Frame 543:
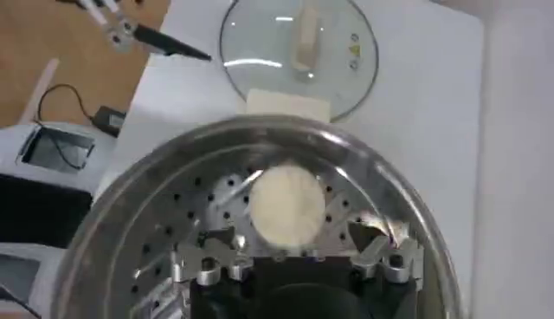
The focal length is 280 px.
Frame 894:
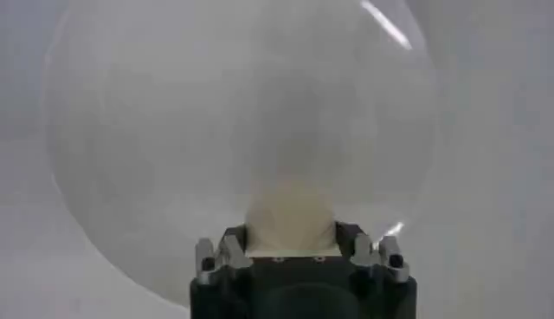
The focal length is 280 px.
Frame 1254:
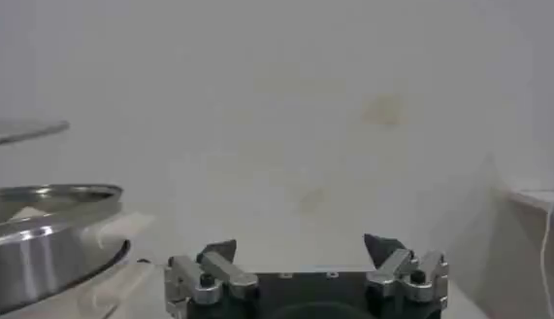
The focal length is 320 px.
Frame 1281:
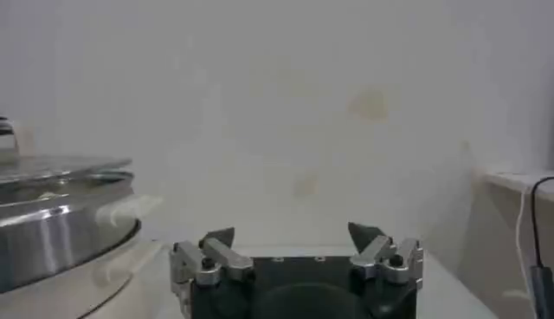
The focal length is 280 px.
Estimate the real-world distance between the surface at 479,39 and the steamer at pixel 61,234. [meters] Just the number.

0.790

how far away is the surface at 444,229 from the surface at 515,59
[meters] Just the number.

0.400

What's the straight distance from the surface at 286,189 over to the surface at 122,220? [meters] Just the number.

0.402

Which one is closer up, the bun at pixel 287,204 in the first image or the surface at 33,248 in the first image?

bun at pixel 287,204 in the first image

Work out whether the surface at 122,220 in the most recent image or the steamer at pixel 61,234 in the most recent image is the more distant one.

surface at 122,220 in the most recent image

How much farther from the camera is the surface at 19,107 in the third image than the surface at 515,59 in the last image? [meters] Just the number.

0.109

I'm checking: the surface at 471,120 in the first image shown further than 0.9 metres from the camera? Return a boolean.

false

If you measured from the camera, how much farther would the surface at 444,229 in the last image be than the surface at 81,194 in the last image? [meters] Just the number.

0.373

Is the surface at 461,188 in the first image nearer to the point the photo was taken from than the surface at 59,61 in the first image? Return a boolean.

true

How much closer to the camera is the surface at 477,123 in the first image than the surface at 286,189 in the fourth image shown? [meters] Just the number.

0.153

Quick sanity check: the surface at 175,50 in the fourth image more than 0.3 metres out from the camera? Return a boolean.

true

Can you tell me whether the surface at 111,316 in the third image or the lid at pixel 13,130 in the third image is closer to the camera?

surface at 111,316 in the third image

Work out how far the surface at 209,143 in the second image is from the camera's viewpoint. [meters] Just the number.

0.237

